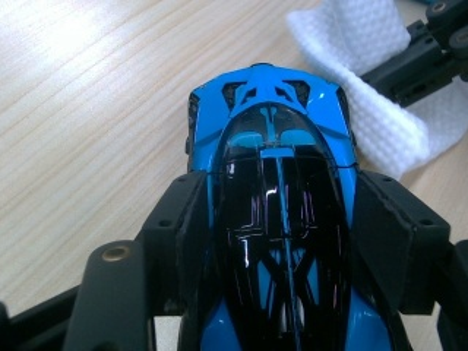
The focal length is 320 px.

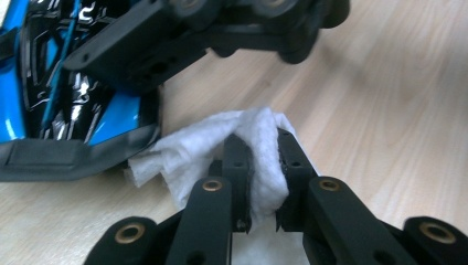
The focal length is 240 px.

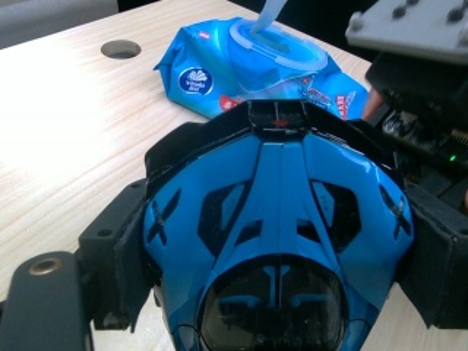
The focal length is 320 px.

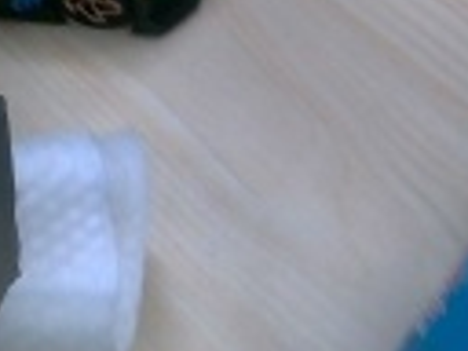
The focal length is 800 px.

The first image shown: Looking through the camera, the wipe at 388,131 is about 12.7 centimetres away.
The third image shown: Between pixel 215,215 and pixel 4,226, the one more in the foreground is pixel 215,215.
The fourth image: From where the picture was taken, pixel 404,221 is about 19.0 centimetres away.
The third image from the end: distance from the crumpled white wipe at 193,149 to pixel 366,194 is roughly 9.8 centimetres
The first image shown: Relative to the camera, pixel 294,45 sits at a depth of 18.0 centimetres.
